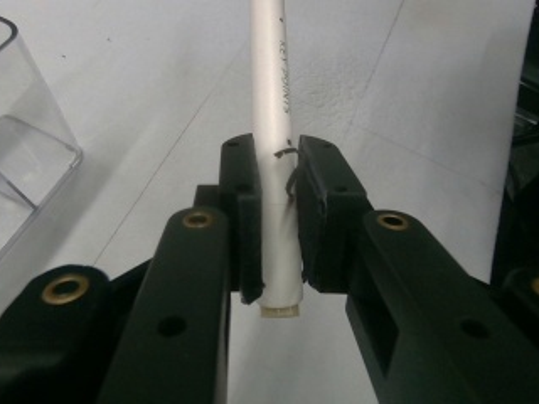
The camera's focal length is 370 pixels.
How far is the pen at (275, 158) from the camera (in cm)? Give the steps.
Real size ≈ 1.0 cm
Opposite edges: (256, 159), (295, 158)
Size in the image = √((295 - 256)² + (159 - 158)²) = 39 px
Distance from the camera = focal length × real size / size in the image = 370 × 1.0 / 39 = 9.5 cm
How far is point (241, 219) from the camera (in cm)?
8.0
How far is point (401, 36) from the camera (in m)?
0.283
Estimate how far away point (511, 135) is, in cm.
25.5
